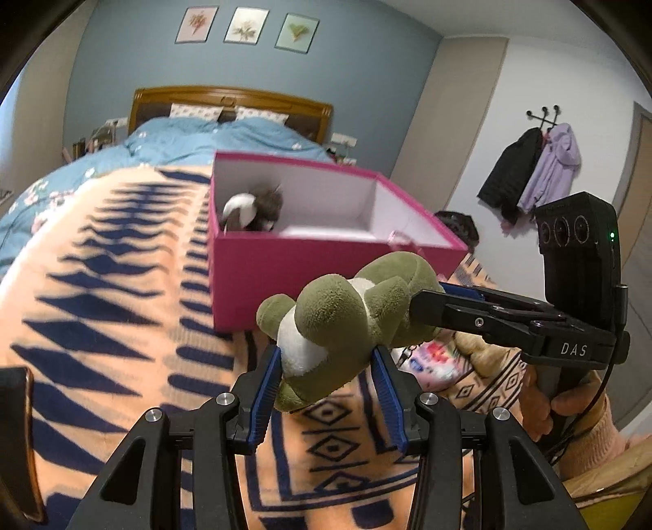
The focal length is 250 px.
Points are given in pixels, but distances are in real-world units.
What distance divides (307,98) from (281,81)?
0.275 m

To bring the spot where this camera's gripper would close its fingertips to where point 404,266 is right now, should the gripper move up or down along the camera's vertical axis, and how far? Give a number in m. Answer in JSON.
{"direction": "up", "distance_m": 0.048}

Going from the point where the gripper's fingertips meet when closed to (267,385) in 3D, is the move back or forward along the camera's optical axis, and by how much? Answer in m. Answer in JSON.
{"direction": "back", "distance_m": 0.042}

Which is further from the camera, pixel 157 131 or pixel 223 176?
pixel 157 131

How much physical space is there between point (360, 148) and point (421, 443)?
246.6cm

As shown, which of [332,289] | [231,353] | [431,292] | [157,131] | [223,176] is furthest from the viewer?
[157,131]

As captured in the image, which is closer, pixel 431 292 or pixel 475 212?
pixel 431 292

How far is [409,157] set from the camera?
2.056 m

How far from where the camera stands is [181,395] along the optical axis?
6.10 inches

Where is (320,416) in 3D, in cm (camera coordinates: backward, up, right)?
(-18.2, -10.2, -0.6)

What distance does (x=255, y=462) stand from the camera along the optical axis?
137 millimetres

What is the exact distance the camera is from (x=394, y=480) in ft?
0.485

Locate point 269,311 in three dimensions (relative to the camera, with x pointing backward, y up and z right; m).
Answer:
(-0.140, -0.013, -0.033)

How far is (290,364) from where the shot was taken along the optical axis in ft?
0.351

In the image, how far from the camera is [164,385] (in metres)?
0.154

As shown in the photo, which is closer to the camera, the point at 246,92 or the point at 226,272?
the point at 226,272

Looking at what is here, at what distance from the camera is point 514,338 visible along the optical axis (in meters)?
0.099

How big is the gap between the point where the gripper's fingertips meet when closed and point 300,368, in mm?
28

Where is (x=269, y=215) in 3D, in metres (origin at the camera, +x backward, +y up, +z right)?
(-0.305, 0.092, -0.073)

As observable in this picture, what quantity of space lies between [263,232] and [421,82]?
8.369 ft

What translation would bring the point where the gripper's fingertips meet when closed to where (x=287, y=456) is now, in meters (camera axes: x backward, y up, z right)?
(-0.018, -0.085, -0.028)

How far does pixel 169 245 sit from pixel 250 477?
10.68 inches

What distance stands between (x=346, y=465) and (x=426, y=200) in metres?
2.133

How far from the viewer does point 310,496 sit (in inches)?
5.04

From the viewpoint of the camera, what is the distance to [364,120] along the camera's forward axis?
191.0cm

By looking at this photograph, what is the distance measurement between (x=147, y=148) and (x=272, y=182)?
47.25 inches

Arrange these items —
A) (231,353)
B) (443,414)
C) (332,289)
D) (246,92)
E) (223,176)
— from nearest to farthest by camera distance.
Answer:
(443,414) → (332,289) → (231,353) → (223,176) → (246,92)
